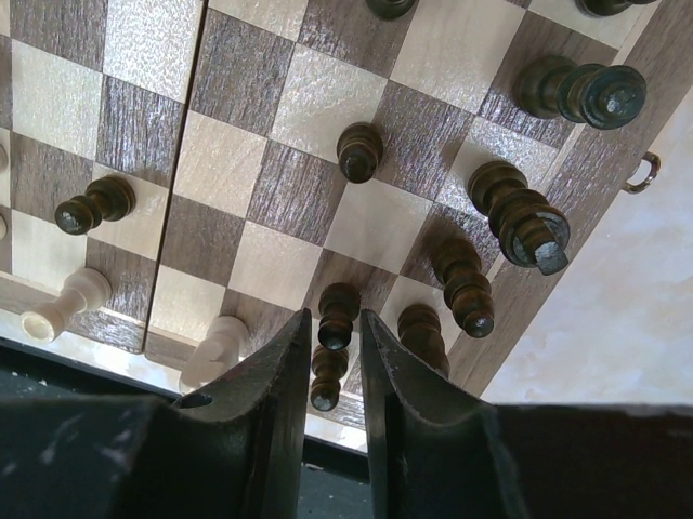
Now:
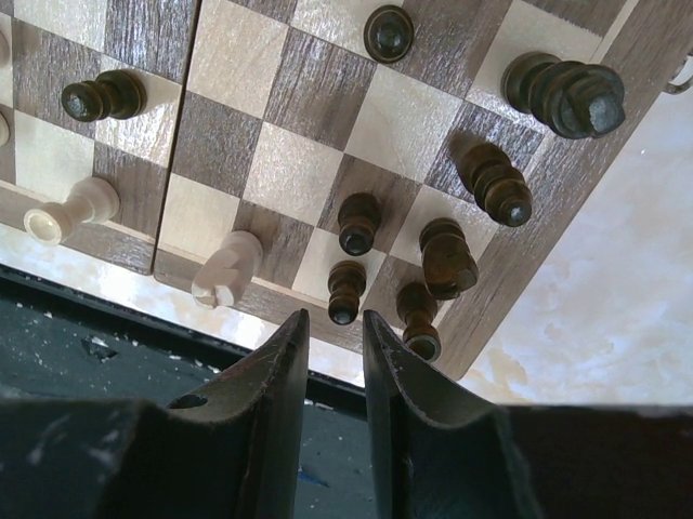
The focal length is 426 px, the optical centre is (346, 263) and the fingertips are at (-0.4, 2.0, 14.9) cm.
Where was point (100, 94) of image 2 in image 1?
[90, 208]
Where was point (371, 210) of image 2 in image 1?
[349, 304]
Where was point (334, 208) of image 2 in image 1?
[315, 296]
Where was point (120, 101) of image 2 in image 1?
[110, 207]
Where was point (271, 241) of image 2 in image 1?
[256, 325]
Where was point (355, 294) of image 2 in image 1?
[336, 379]
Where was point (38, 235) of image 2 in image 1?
[32, 334]
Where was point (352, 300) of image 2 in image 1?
[333, 387]
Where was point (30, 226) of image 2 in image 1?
[25, 326]
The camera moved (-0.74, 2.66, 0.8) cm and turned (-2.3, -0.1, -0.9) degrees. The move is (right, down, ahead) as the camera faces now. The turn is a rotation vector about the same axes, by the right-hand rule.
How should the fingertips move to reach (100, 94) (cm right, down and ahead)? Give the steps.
In image 1: (90, 208)
Lens distortion: small
Without the rotation = (90, 208) rotated by (2.3, 0.1, 0.9) degrees = (90, 187)
Parallax in y = 187 - 94 = 93 px
Pixels from centre = 187 - 263 = -76 px
Depth = (focal length × move down - pixels from centre × move ahead) / parallax = (426 × 2.66 - (-76) × 0.8) / 93 = (1133.16 - (-60.8)) / 93 = 1193.96 / 93 = 12.8 cm
Right of the camera = (x - centre x) × depth / focal length = (100 - 346) × 12.8 / 426 = -7.4 cm
Down from the camera = (y - centre y) × depth / focal length = (94 - 263) × 12.8 / 426 = -5.1 cm
Offset = (right, down, depth) - fingertips = (-7.4, -5.1, 12.8) - (-0.4, 2.0, 14.9) = (-7.0, -7.1, -2.1) cm
Between the fingers? no
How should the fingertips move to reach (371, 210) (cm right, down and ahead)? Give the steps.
In image 1: (349, 304)
Lens distortion: small
Without the rotation = (349, 304) rotated by (2.3, 0.1, 0.9) degrees = (349, 287)
Parallax in y = 287 - 210 = 77 px
Pixels from centre = 287 - 263 = 24 px
Depth = (focal length × move down - pixels from centre × move ahead) / parallax = (426 × 2.66 - 24 × 0.8) / 77 = (1133.16 - 19.2) / 77 = 1113.96 / 77 = 14.5 cm
Right of the camera = (x - centre x) × depth / focal length = (371 - 346) × 14.5 / 426 = 0.9 cm
Down from the camera = (y - centre y) × depth / focal length = (210 - 263) × 14.5 / 426 = -1.8 cm
Offset = (right, down, depth) - fingertips = (0.9, -1.8, 14.5) - (-0.4, 2.0, 14.9) = (1.3, -3.8, -0.4) cm
Between the fingers? no
